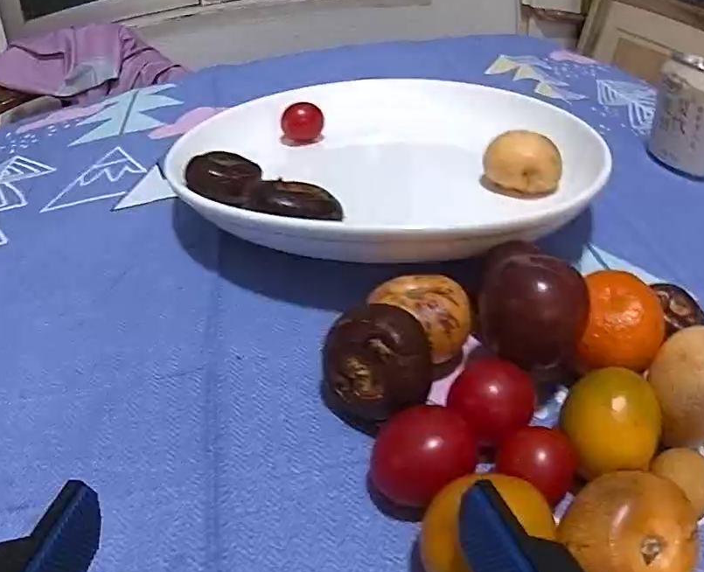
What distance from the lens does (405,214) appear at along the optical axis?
28.1cm

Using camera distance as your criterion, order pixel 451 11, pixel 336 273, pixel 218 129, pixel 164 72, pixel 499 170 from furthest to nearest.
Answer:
1. pixel 451 11
2. pixel 164 72
3. pixel 218 129
4. pixel 499 170
5. pixel 336 273

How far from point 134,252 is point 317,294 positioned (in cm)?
11.2

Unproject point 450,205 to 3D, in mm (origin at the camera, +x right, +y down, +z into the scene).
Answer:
(54, -44, 287)

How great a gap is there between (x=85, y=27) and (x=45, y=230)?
2.863 feet

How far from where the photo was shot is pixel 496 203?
0.937 ft

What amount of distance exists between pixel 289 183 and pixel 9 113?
3.641 feet

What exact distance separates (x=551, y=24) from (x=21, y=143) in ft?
4.99

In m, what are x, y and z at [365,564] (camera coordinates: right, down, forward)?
(0.006, 0.082, 0.144)

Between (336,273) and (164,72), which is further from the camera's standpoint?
(164,72)

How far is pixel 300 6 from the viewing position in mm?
1279

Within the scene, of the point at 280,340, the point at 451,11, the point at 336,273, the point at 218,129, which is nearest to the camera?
the point at 280,340

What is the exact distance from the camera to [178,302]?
0.24 m

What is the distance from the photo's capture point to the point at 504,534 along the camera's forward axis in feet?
0.29

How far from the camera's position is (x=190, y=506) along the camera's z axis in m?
0.16

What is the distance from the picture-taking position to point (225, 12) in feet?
4.06

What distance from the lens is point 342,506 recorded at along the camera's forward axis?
0.524 feet

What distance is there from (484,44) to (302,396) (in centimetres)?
58.8

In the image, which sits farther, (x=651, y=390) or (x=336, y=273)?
(x=336, y=273)

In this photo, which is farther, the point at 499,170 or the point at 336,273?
the point at 499,170

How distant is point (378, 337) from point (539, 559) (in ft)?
0.32

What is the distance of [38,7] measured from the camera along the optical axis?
1.16m

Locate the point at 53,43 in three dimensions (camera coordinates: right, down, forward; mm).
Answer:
(-593, -529, 915)
